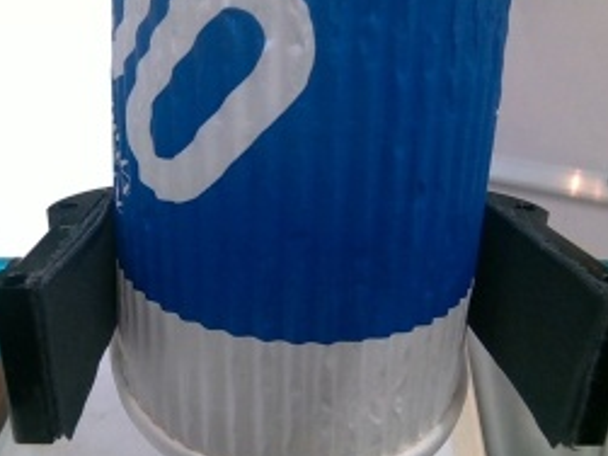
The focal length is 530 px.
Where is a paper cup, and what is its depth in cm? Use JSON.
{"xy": [308, 40], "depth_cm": 5.5}
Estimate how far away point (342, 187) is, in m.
0.059
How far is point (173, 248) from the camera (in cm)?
6.5
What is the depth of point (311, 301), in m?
0.062
